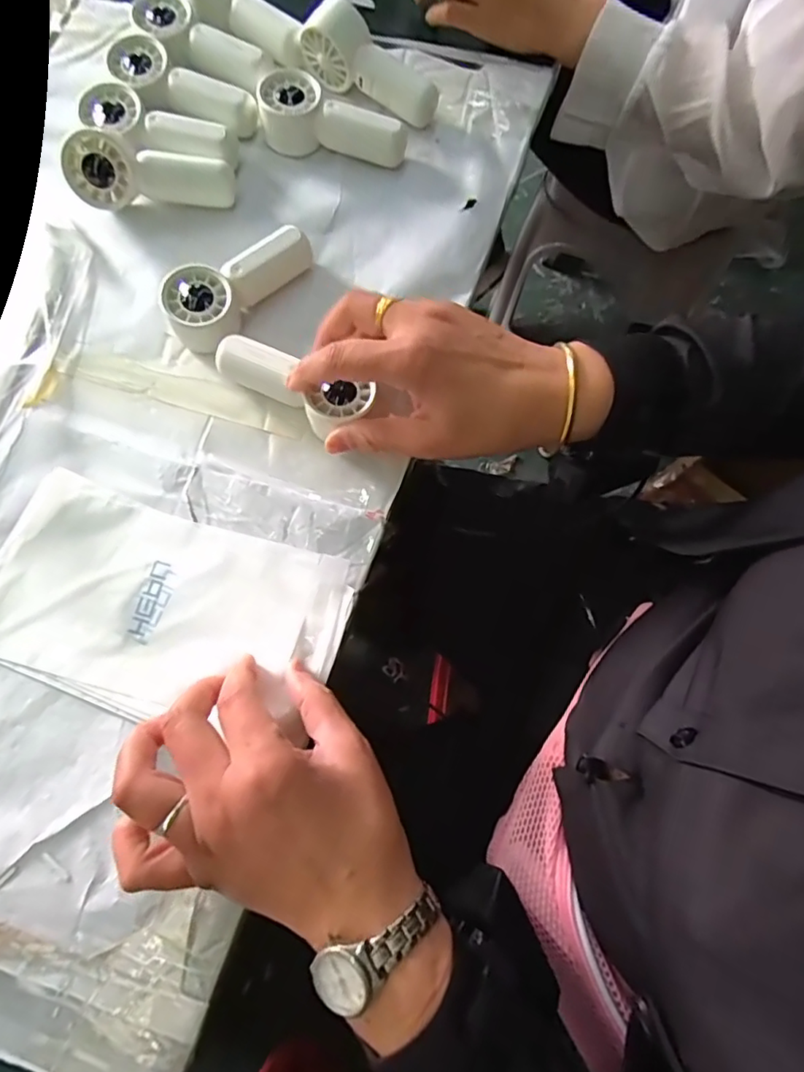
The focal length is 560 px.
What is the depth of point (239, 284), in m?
0.364
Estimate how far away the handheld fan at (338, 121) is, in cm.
41.8
